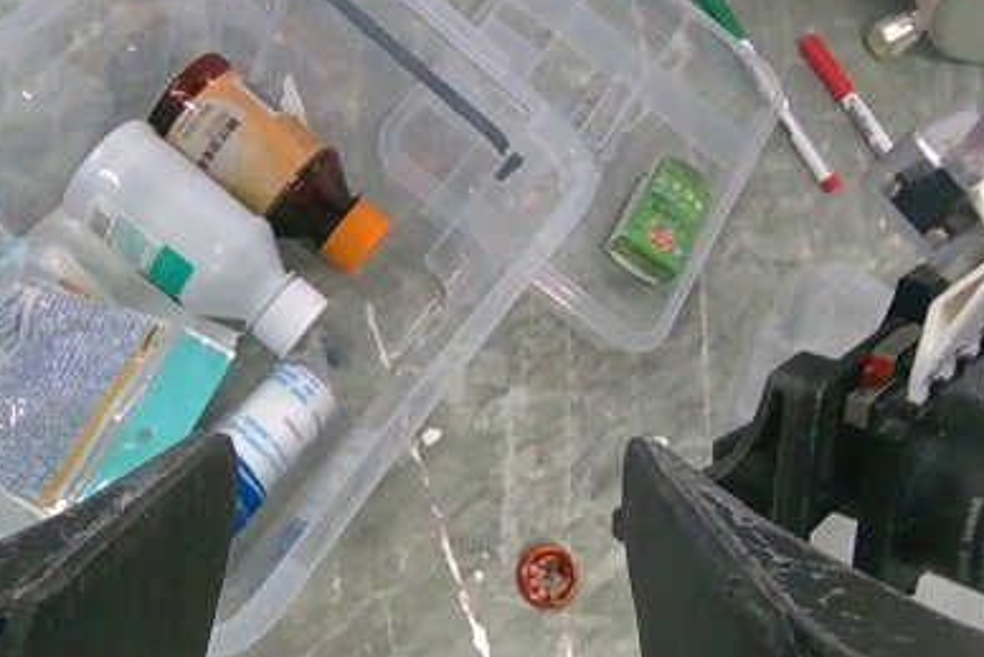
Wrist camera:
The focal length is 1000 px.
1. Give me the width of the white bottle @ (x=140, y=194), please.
about 4.3 cm
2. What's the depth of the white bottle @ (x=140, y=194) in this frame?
about 36.2 cm
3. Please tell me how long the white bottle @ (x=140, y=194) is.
about 10.0 cm
